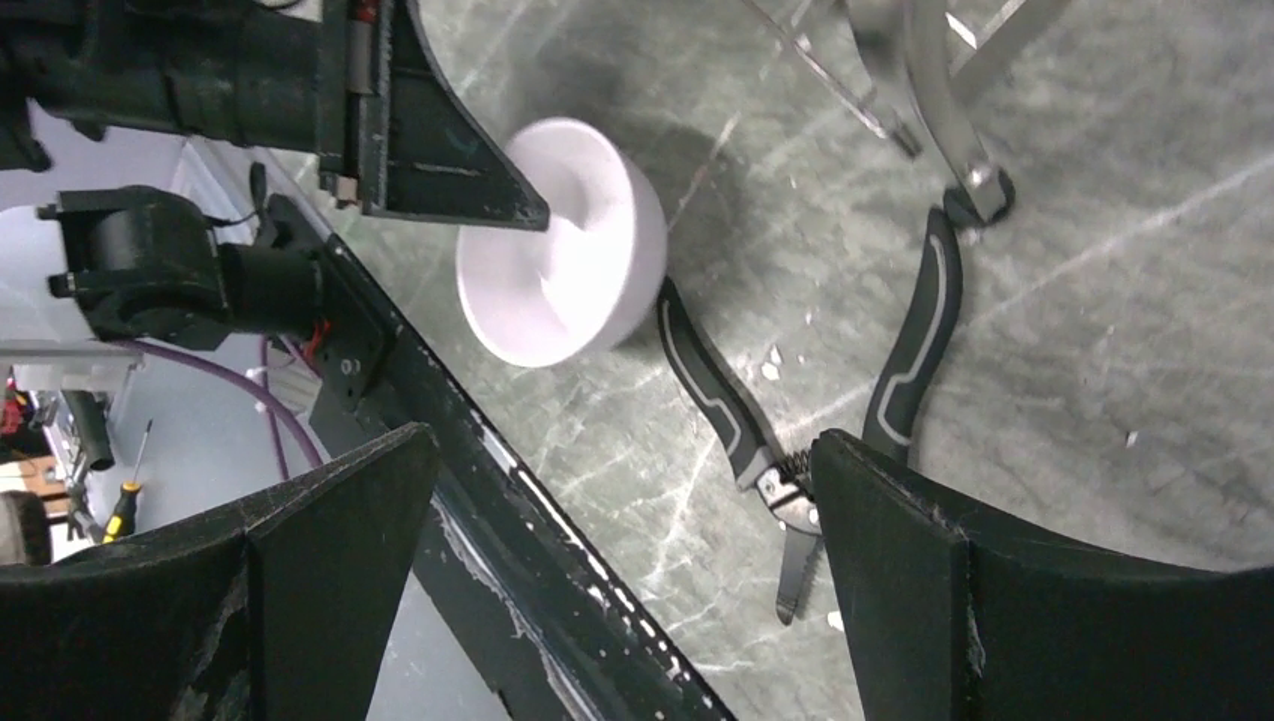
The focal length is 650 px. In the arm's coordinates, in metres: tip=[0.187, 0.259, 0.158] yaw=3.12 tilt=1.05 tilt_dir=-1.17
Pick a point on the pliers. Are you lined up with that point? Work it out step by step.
Pliers: pixel (771, 472)
Going straight down, the gripper lands at: (845, 416)
Gap right in the picture ≈ -0.029 m
Gap up in the picture ≈ -0.025 m
Picture right, in the arm's axes = (cos(yaw), sin(yaw)) = (cos(3.12), sin(3.12)) = (-1.000, 0.022)
Picture up, in the arm's axes = (-sin(yaw), cos(yaw)) = (-0.022, -1.000)
Move = gap right · picture right + gap up · picture up = -0.029 · (-1.000, 0.022) + (-0.025) · (-0.022, -1.000) = (0.030, 0.024) m
New position = tip + move = (0.187, 0.259) + (0.030, 0.024) = (0.217, 0.283) m
Distance to move = √(0.030² + 0.024²) = 0.038 m
Lined up (within 0.02 m)? 0.038 ≥ 0.02, so no
